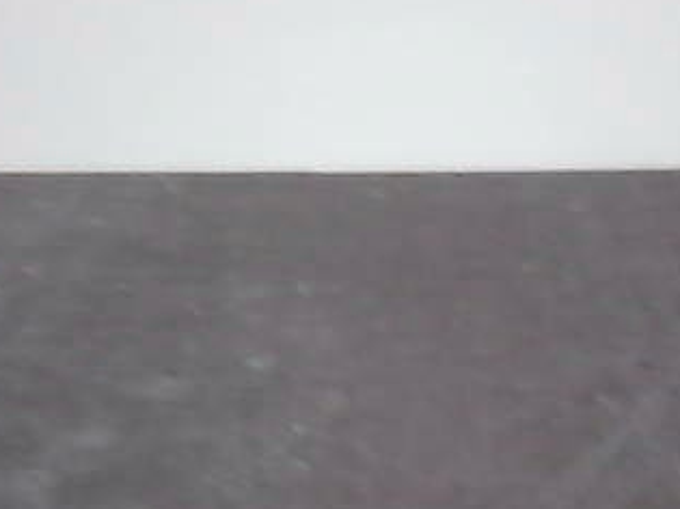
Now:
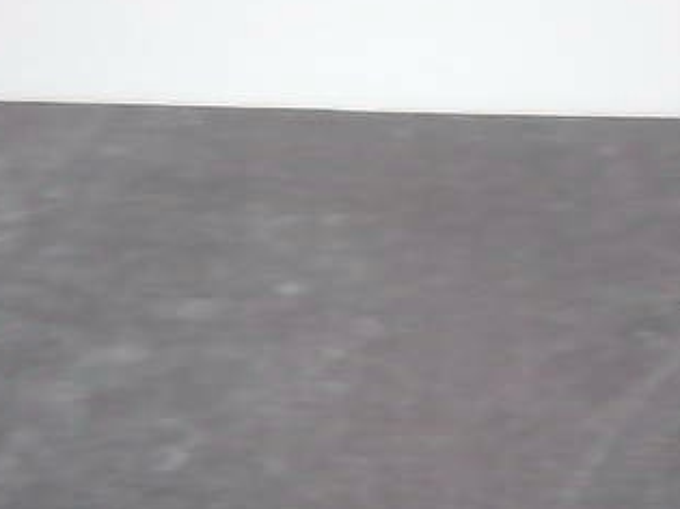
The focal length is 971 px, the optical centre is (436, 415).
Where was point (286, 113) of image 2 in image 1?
[260, 177]
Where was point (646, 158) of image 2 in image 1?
[611, 212]
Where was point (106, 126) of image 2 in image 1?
[85, 197]
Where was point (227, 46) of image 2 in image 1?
[201, 115]
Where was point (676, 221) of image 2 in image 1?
[638, 278]
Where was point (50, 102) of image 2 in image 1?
[31, 174]
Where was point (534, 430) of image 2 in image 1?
[489, 504]
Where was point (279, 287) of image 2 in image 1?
[247, 362]
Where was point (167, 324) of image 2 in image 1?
[136, 405]
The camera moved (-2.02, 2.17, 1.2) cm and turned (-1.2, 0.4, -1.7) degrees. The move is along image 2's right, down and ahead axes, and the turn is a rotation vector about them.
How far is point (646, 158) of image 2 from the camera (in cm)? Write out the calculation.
Match in image 1: (611, 212)
Lens distortion: small
Without the rotation = (611, 212) rotated by (1.2, -0.4, 1.7) degrees = (611, 196)
Parallax in y = 196 - 158 = 38 px
Pixels from centre = 196 - 415 = -219 px
Depth = (focal length * move down - pixels from centre * move ahead) / parallax = (971 * 2.17 - (-219) * 1.2) / 38 = (2107.07 - (-262.8)) / 38 = 2369.87 / 38 = 62.4 cm
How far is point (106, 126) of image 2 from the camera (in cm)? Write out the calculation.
Match in image 1: (85, 197)
Lens distortion: small
Without the rotation = (85, 197) rotated by (1.2, -0.4, 1.7) degrees = (82, 164)
Parallax in y = 164 - 126 = 38 px
Pixels from centre = 164 - 415 = -251 px
Depth = (focal length * move down - pixels from centre * move ahead) / parallax = (971 * 2.17 - (-251) * 1.2) / 38 = (2107.07 - (-301.2)) / 38 = 2408.27 / 38 = 63.4 cm
